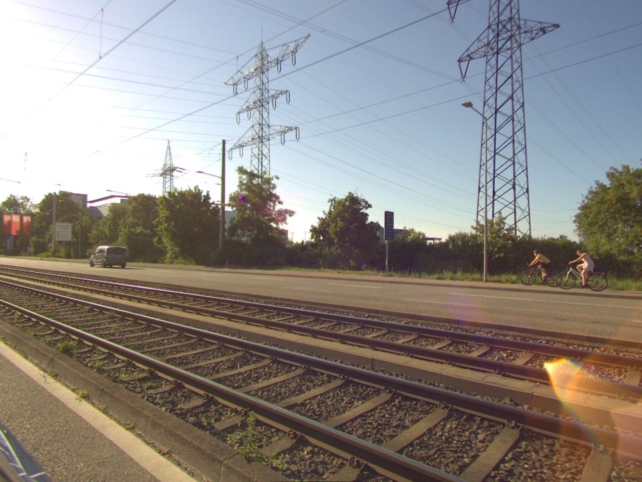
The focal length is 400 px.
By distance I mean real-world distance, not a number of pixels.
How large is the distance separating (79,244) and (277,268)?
62.7 metres

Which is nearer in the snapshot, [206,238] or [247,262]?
[247,262]

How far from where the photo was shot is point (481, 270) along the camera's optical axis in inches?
946

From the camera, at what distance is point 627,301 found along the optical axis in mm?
12823

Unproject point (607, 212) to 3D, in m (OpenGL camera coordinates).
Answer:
(18.14, 1.75, -25.27)

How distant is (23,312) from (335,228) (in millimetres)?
19923

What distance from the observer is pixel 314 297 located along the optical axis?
1323 centimetres

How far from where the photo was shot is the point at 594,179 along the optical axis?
79.9 feet

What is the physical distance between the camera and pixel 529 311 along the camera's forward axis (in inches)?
408

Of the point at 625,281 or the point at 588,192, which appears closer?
the point at 625,281

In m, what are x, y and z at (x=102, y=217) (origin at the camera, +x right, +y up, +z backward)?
(-36.84, 3.90, -67.70)

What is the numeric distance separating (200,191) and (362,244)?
68.4 feet

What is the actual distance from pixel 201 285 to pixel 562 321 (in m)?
13.3

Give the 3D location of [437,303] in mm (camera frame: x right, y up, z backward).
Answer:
(3392, -1780, -11679)

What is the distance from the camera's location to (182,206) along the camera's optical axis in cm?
4098

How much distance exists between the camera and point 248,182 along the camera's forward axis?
37.4 meters

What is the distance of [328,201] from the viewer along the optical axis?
29659mm

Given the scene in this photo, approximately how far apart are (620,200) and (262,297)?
23.0 meters

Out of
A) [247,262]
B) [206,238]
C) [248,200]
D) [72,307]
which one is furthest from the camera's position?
[206,238]

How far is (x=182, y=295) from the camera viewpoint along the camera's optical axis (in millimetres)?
13563

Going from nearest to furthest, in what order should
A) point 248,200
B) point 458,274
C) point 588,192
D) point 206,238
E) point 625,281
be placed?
point 625,281, point 458,274, point 588,192, point 248,200, point 206,238

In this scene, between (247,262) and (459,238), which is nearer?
(459,238)

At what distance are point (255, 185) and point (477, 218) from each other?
65.9 ft
